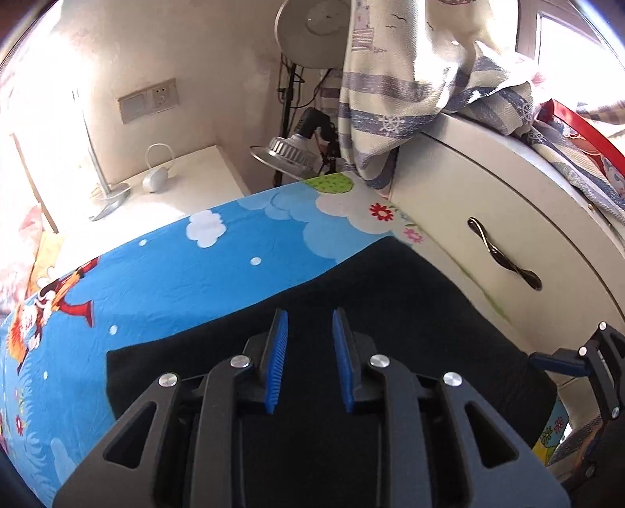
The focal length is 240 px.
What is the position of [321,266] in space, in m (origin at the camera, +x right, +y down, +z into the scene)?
(0.011, 0.009, 0.281)

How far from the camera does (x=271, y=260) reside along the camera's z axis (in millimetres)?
285

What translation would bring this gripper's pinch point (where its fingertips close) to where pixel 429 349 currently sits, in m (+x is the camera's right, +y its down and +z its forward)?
(0.079, 0.026, 0.009)

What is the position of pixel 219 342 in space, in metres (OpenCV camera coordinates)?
(-0.060, 0.055, 0.143)

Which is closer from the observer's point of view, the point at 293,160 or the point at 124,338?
the point at 124,338

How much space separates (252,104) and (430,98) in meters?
0.557

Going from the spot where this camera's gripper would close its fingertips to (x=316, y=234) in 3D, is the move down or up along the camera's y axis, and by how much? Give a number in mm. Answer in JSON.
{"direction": "up", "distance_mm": 66}

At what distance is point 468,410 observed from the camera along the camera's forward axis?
0.051 metres

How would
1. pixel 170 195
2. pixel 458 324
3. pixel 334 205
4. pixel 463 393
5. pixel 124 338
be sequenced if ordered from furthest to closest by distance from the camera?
pixel 170 195 → pixel 334 205 → pixel 124 338 → pixel 458 324 → pixel 463 393

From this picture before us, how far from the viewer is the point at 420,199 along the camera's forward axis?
322mm

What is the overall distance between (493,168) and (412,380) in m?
0.253

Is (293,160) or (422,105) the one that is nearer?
(422,105)

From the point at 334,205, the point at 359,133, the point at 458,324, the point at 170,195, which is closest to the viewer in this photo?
the point at 458,324

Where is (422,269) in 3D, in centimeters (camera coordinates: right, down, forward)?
(8.7, 0.9, 17.6)

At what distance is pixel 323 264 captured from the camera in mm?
283

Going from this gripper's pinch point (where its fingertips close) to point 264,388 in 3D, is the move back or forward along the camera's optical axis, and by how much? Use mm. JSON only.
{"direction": "back", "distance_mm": 63}

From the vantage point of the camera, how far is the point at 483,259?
253 millimetres

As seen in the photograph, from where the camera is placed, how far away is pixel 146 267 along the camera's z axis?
0.887 feet

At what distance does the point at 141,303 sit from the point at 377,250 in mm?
268

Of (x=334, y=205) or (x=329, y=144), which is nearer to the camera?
(x=334, y=205)

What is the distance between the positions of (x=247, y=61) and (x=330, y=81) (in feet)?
0.808

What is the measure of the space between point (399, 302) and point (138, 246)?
13.83 inches

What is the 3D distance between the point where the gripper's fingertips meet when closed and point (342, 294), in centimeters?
4.2

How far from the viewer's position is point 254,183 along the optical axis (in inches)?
30.90

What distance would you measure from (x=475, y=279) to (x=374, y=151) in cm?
22.1

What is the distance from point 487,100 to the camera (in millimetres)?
195

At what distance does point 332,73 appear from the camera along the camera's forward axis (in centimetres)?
48.6
